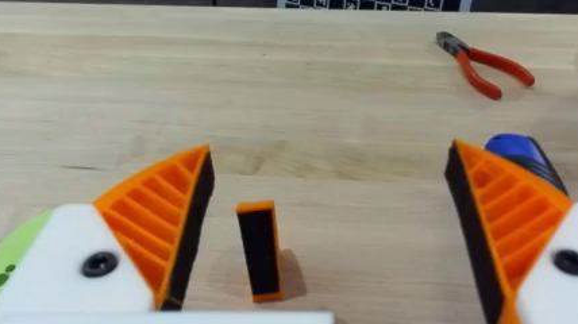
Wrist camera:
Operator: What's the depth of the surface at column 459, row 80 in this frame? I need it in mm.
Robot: 502
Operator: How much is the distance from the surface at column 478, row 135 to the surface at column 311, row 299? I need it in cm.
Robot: 22.1
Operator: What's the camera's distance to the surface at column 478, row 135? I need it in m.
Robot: 0.435
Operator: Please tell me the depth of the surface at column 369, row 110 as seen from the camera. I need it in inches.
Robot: 18.6
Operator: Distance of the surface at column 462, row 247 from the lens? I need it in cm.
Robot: 34.7
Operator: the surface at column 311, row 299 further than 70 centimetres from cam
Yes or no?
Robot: No
